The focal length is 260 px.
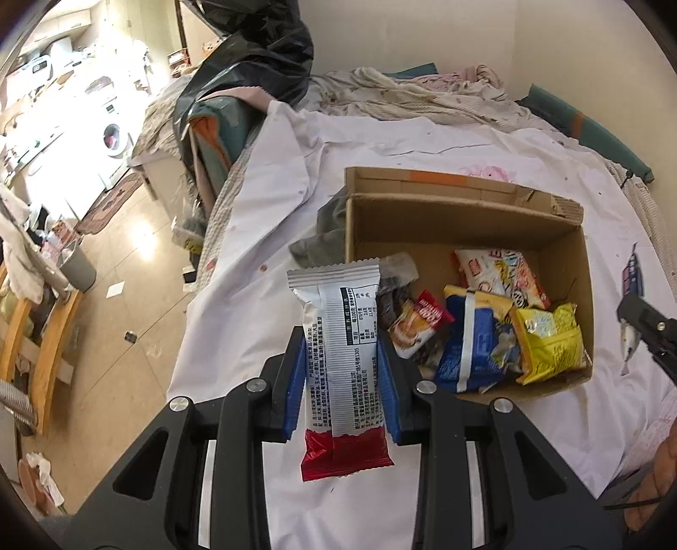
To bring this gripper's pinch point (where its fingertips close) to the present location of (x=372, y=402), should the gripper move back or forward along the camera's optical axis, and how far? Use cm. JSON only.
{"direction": "back", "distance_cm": 3.0}

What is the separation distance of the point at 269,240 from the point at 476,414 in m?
0.377

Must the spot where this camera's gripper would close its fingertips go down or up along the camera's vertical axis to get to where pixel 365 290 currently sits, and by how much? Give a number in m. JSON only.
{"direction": "up", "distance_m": 0.026}

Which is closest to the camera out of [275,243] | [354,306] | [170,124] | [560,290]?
[354,306]

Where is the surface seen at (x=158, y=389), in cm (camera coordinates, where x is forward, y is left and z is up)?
(68.5, 64.0, -41.8)

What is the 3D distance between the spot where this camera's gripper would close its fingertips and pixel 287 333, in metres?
0.195

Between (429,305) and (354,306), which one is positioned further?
(429,305)

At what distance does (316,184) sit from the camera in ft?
1.578

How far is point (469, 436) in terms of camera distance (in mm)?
61

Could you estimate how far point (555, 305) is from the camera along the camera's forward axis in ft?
0.835

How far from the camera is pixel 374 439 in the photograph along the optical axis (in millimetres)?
95

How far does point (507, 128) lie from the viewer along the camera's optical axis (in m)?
0.685

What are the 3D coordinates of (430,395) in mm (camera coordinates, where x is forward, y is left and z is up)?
(72, -28, -39)

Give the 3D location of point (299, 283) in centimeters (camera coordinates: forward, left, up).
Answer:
(12.0, 1.9, -0.5)

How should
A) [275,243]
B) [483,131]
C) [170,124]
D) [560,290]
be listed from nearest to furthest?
1. [560,290]
2. [275,243]
3. [170,124]
4. [483,131]

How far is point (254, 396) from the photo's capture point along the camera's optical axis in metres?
0.070

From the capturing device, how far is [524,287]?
9.94 inches

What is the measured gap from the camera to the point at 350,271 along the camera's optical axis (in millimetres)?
124

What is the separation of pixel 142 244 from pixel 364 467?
1549 mm

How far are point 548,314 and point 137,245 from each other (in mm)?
1662

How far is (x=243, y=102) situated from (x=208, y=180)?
184 millimetres

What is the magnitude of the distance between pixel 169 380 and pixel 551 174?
137.2 centimetres

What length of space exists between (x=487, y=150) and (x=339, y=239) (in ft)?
1.895

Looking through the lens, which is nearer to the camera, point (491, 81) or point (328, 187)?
point (328, 187)

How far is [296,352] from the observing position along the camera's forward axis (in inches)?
3.82

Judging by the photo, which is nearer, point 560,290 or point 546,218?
point 546,218

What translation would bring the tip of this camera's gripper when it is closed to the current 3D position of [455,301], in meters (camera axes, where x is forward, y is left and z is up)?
(0.110, -0.114, 0.005)
